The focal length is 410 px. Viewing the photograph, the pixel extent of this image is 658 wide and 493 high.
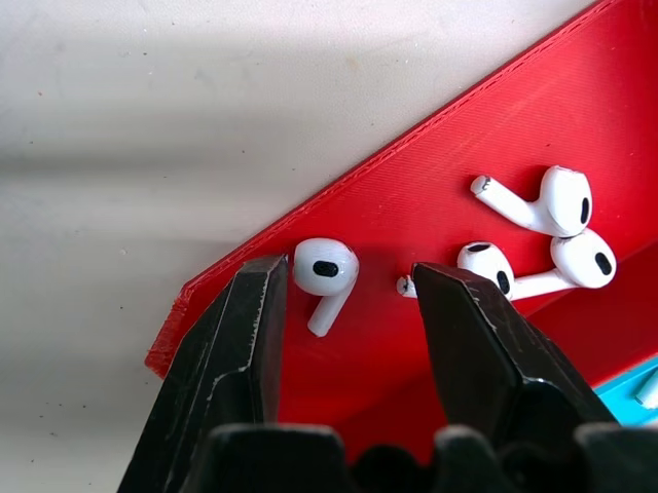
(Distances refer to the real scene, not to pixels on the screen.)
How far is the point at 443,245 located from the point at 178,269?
73 millimetres

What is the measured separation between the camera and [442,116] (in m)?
0.101

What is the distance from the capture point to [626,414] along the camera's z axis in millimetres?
144

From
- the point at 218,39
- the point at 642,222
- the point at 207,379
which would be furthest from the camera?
the point at 642,222

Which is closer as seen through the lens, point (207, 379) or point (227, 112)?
point (207, 379)

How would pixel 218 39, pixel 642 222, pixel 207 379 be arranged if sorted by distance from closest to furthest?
pixel 207 379 < pixel 218 39 < pixel 642 222

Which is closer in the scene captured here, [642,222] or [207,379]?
[207,379]

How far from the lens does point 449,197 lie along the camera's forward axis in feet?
0.360

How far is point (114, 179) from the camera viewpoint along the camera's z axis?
0.316ft

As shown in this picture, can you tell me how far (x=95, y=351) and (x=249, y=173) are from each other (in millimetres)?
66

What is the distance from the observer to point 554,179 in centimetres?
10.4

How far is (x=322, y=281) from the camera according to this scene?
0.104 meters

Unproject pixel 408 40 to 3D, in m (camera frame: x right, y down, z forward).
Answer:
(0.020, -0.048, 0.094)

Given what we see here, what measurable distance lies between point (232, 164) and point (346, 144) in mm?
28

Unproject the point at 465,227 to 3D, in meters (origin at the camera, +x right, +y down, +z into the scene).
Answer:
(0.040, -0.005, 0.114)

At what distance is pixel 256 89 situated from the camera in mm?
94

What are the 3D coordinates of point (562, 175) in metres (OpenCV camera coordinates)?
(0.062, -0.018, 0.104)

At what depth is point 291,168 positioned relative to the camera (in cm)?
10.1

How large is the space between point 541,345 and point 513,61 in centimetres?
7.0

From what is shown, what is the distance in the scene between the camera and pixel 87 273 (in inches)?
4.08

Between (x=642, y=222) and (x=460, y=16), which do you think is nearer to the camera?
(x=460, y=16)

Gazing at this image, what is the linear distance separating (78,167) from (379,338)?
9.2cm
